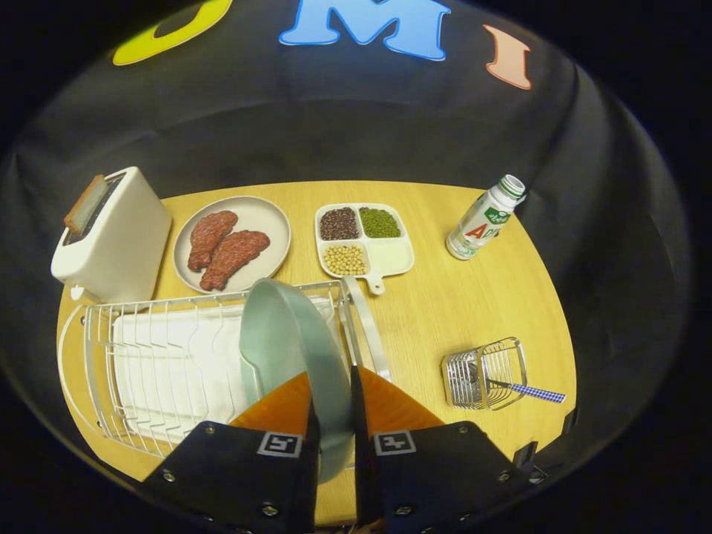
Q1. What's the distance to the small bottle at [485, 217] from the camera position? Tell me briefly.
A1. Roughly 32.8 cm.

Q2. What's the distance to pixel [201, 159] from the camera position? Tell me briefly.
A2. Roughly 41.6 cm.

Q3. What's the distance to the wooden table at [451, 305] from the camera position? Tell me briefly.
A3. Roughly 37.3 cm.

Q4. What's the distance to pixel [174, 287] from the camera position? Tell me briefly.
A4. Roughly 31.1 cm.

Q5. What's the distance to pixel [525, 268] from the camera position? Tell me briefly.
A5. Roughly 45.2 cm.

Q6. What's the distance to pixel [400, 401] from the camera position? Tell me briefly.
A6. Roughly 9.4 cm.

